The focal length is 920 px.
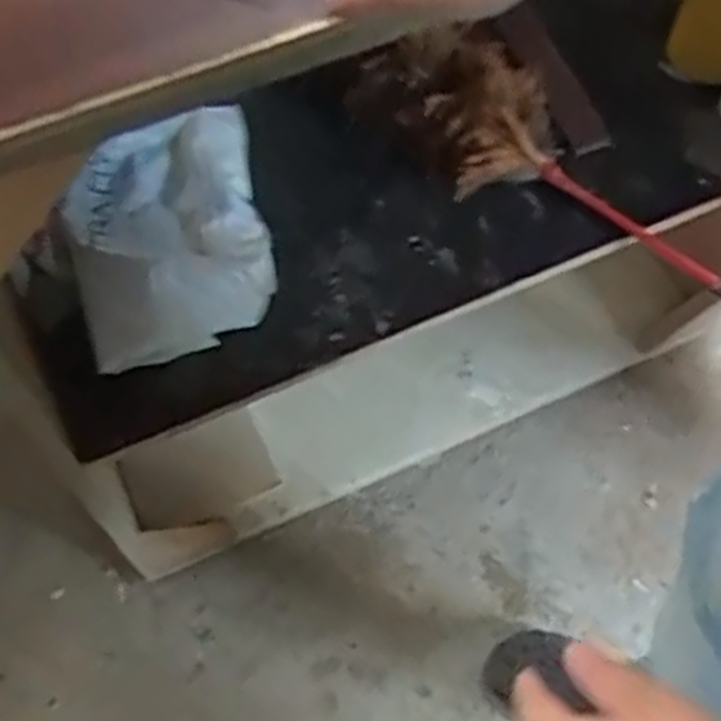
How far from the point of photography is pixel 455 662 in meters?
1.21

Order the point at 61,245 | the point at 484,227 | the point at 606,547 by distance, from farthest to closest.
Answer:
the point at 606,547
the point at 484,227
the point at 61,245

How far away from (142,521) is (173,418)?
12.92 inches

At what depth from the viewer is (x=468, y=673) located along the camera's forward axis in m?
1.20

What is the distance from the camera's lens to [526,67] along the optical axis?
1.02 metres

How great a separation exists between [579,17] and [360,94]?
266 millimetres

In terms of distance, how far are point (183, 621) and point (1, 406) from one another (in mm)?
432

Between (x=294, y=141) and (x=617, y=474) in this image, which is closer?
(x=294, y=141)

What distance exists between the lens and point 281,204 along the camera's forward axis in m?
0.96

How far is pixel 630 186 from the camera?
3.247ft

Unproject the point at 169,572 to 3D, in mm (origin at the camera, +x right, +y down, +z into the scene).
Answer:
(-251, 278, 1207)

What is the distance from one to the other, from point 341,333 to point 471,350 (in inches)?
18.57

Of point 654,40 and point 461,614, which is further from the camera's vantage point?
point 461,614

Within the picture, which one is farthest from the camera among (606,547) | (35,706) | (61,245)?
(606,547)

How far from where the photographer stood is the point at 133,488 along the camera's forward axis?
43.27 inches

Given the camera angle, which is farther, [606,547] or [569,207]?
[606,547]

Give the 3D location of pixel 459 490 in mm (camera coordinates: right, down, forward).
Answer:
(139, 183, 1304)

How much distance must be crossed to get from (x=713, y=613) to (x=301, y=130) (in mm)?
631

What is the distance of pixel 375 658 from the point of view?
1.21 meters

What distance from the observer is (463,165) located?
0.96 meters

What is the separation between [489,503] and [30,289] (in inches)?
28.51

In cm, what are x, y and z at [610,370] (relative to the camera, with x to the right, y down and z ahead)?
(37.1, 1.5, 137.7)

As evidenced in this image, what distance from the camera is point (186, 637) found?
1.24 m
